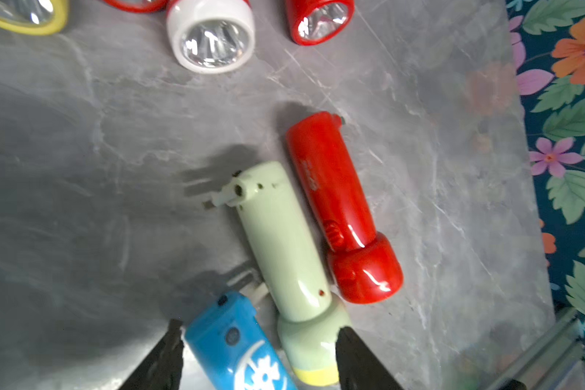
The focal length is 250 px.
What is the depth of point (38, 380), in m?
0.11
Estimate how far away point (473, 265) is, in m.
0.28
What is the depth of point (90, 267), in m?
0.13
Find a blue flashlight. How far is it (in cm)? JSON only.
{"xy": [233, 350], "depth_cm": 12.4}
